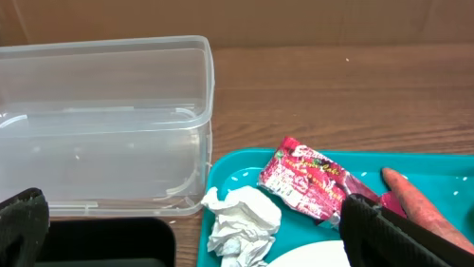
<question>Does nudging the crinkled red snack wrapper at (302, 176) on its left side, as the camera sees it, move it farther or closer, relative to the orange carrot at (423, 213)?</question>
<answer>closer</answer>
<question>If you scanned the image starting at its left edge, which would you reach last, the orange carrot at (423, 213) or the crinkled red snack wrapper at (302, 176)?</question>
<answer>the orange carrot</answer>
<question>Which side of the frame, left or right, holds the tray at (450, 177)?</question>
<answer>right</answer>
